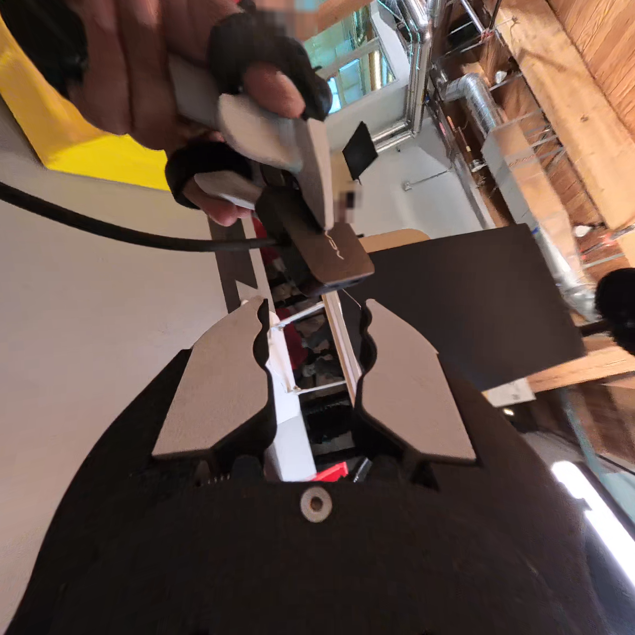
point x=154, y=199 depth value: 34.7 centimeters
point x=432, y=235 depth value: 452.0 centimeters
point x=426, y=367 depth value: 8.6 centimeters
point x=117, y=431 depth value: 6.5 centimeters
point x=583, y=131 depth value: 243.1 centimeters
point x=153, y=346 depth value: 27.2 centimeters
